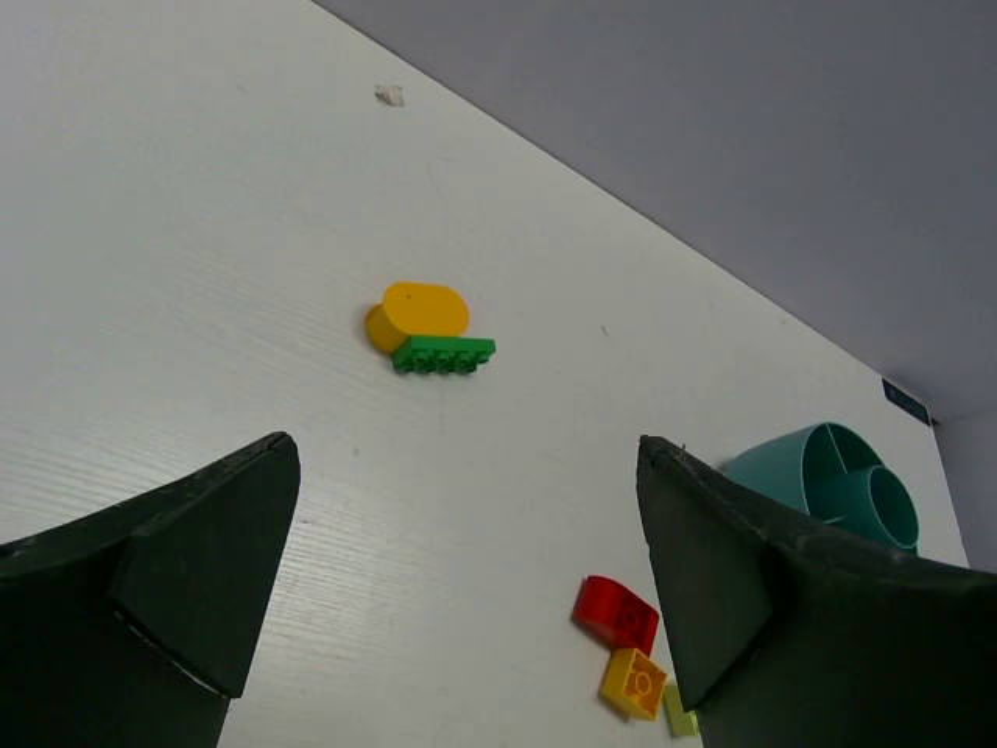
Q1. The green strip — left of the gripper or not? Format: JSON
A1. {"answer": true}

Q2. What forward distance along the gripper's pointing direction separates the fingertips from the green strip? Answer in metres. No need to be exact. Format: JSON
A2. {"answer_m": 0.18}

